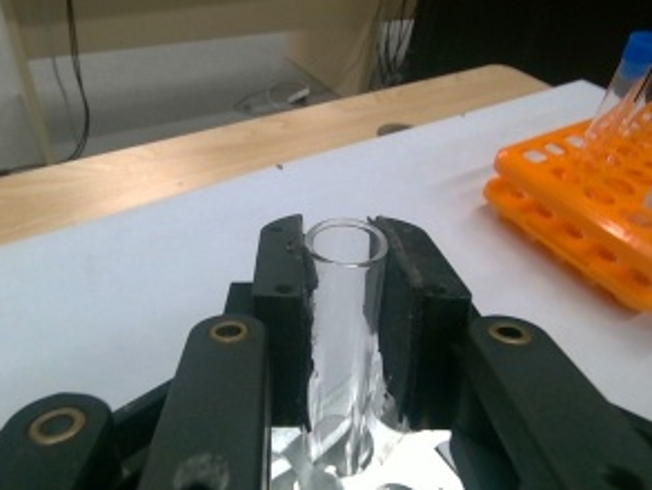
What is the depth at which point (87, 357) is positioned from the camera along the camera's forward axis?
21.6 centimetres

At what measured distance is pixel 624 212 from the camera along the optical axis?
28.2 centimetres

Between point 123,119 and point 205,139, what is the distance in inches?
58.92

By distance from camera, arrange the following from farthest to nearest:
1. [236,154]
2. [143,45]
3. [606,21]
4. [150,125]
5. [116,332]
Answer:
[150,125] → [143,45] → [606,21] → [236,154] → [116,332]

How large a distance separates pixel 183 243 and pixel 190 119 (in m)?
1.612

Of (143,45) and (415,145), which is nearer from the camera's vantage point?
(415,145)

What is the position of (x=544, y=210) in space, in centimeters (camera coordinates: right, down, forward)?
(13.7, -2.2, 31.6)

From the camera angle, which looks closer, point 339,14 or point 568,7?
point 568,7

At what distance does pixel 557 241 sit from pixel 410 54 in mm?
1308

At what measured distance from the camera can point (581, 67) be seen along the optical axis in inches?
46.13

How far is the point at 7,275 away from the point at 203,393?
0.794ft

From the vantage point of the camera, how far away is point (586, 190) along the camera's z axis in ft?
0.965

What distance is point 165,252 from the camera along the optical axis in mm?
274

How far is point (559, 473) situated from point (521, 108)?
0.489 meters

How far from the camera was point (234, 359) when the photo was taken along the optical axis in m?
0.066

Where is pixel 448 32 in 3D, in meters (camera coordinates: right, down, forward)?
(0.337, -0.591, 1.377)

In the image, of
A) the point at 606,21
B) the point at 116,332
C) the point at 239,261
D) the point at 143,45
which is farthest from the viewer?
the point at 143,45

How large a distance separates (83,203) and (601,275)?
0.329m

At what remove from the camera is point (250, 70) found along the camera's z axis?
2.168 m

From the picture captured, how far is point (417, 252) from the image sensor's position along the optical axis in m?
0.094

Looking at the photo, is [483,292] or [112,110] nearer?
[483,292]

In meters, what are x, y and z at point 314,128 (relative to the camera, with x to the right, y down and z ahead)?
(-0.011, -0.107, 0.447)

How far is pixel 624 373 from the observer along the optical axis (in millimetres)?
256
